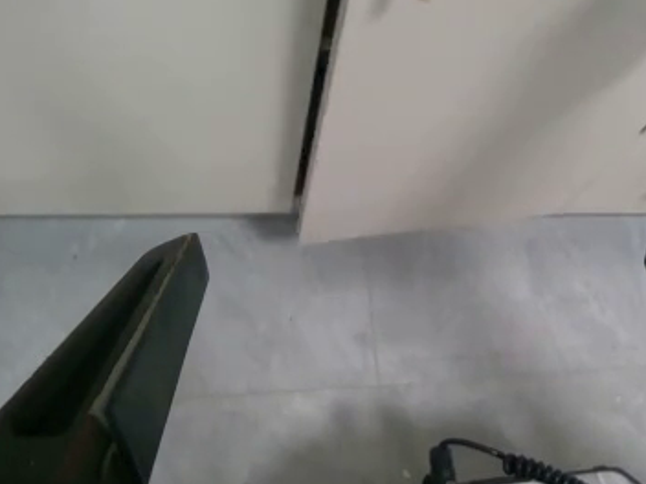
Operator: Depth estimate for the spot at (400, 72), please. (in inches) No need to be exact. Number only.
Robot: 23
Operator: Is the spot at (44, 13) further back in the scene than the spot at (560, 147)? Return a boolean.
Robot: False
Operator: Tell me how far into the scene the spot at (573, 422) sits, measured from the camera. (in inches) No need to be exact. Number only.
Robot: 33
Operator: What's the camera's distance to the spot at (316, 257)? (in inches) No need to be exact. Number only.
Robot: 36
Operator: Which is farther from the spot the photo was taken from, the spot at (393, 442) or the spot at (345, 248)?
Robot: spot at (345, 248)
Operator: How far is the spot at (393, 442) from the spot at (560, 147)? (in inches) No need to be exact. Number only.
Robot: 18
